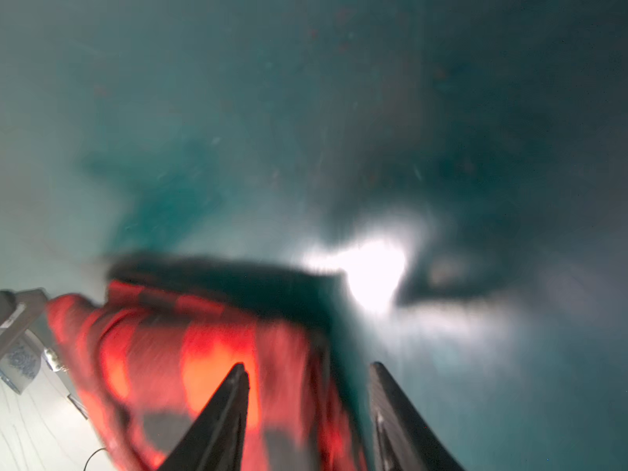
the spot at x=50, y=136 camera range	16.2 centimetres
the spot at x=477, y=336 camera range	10.2 centimetres
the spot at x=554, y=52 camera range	6.2 centimetres
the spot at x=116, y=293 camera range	18.5 centimetres
